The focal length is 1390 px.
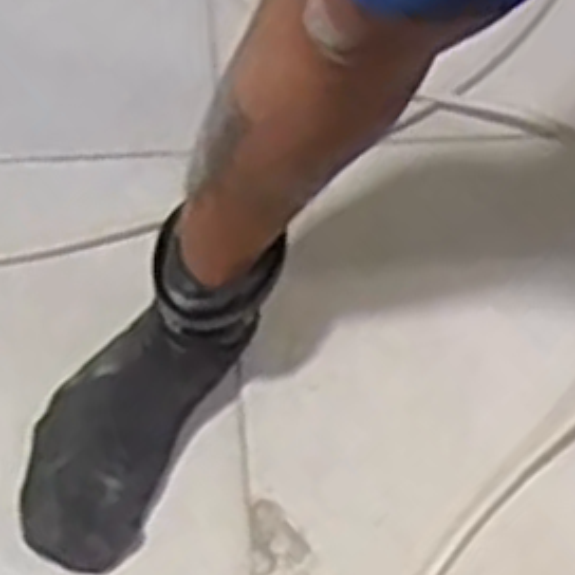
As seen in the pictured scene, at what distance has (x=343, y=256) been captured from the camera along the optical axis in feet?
3.338

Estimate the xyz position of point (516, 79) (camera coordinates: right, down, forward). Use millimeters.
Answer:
(172, -157, 1057)

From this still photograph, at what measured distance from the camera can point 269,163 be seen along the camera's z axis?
70.7 cm

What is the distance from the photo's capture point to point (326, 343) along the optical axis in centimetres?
99.1

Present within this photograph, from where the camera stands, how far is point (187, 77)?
1.109 metres

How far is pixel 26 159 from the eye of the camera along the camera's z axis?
1056mm

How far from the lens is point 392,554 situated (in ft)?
3.026

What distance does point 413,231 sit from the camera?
1.037 meters

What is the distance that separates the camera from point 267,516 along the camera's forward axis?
0.926 metres

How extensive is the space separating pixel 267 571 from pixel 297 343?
0.162 m

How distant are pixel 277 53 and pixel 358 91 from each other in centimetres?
4.6

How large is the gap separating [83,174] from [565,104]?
0.372 metres

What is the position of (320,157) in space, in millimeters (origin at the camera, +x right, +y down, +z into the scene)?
(17, -67, 713)

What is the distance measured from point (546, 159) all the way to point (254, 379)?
0.949 ft

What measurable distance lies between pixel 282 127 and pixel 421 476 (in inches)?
13.58

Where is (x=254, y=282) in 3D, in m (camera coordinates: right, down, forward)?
(-0.020, -0.003, 0.861)

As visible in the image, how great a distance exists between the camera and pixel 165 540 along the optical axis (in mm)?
914

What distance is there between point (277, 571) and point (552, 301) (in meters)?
0.280
